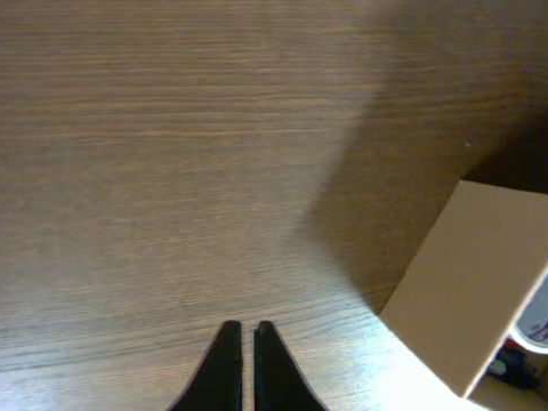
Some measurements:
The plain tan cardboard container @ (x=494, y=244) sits 218 mm from the gripper's fingertips.
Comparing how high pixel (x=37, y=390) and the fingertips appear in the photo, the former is lower.
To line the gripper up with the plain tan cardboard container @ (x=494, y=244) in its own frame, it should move 160 mm to the right and 58 mm down.
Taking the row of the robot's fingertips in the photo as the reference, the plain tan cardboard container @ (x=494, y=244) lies above it.
